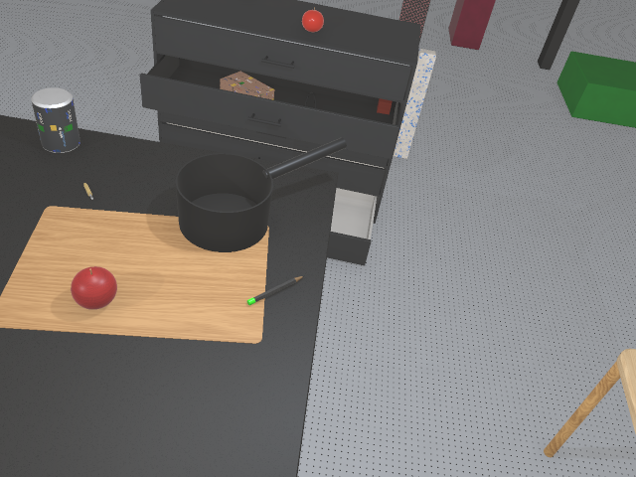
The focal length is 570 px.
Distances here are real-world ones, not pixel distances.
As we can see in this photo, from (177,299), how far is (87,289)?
13.8cm

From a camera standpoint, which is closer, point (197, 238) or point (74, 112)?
point (197, 238)

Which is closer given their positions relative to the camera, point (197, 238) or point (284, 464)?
point (284, 464)

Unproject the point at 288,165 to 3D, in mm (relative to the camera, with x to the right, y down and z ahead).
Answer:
(-54, -135, 1061)

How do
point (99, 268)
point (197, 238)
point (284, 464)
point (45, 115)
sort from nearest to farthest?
point (284, 464)
point (99, 268)
point (197, 238)
point (45, 115)

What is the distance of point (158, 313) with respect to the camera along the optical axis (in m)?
0.899

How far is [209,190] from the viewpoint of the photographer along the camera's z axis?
43.82 inches

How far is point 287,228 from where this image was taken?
3.565 ft

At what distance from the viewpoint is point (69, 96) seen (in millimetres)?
1117

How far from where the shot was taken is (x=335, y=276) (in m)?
2.002

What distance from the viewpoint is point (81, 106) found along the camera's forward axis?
256.8 centimetres

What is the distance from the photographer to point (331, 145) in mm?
1094

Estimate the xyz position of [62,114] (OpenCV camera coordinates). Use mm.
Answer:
(-493, -238, 1107)

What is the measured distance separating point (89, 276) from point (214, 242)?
219 mm

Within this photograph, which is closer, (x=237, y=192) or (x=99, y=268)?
(x=99, y=268)

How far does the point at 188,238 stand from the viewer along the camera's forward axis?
1.023 m

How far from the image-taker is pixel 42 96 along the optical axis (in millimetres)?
1105

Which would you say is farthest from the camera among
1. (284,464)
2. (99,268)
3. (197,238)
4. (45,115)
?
(45,115)

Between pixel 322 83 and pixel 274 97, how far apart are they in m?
0.233

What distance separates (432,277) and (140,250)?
1294 mm

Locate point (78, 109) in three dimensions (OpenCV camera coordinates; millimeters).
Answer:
(-1063, -570, 2546)

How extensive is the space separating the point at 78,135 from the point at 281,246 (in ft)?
1.624

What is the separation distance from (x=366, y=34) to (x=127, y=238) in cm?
122.4
